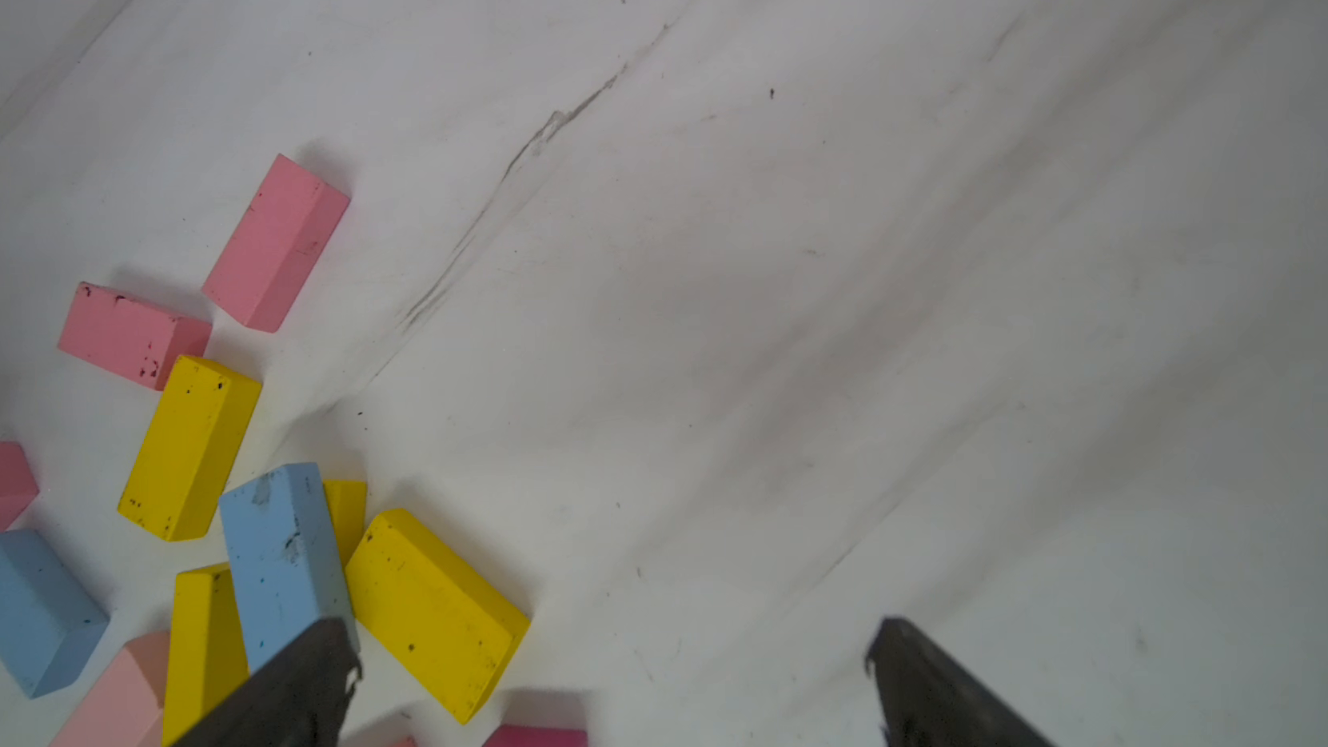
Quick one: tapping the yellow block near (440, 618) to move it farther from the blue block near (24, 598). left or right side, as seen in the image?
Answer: left
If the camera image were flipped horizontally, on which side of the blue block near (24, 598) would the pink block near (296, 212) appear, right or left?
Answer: left
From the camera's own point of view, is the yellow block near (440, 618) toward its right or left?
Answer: left
